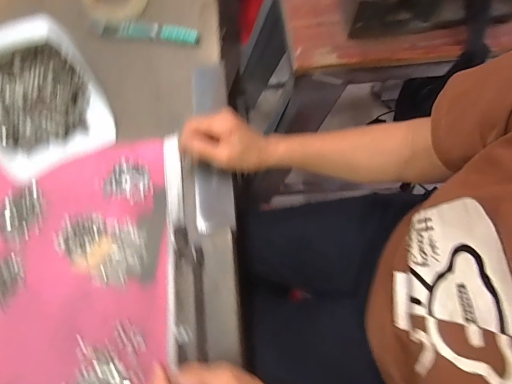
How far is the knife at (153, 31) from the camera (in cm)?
52.2
